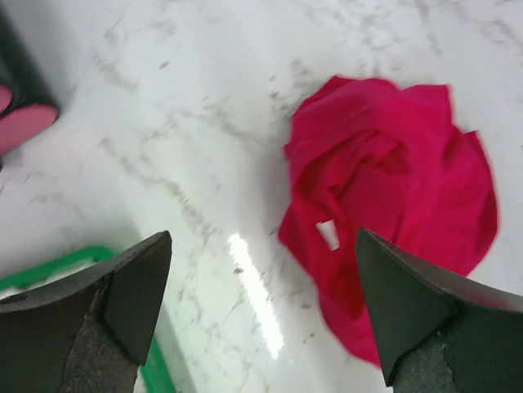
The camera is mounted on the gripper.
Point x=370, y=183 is 0.091 meters above the work surface.
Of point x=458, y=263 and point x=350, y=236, point x=458, y=263 is lower.
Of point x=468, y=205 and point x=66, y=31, point x=468, y=205 is higher.
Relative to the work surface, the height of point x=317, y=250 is 0.076 meters.
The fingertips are 0.212 meters off the work surface.
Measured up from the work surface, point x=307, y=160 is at 0.060 meters.
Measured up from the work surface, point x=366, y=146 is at 0.086 meters.
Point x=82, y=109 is 0.000 meters above the work surface.
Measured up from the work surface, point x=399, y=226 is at 0.093 meters.
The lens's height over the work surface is 0.361 meters.
